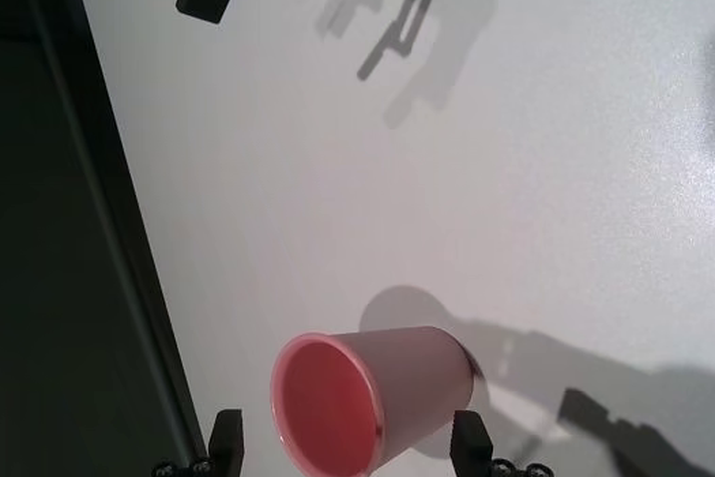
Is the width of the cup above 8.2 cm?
nope

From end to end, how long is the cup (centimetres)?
9.4

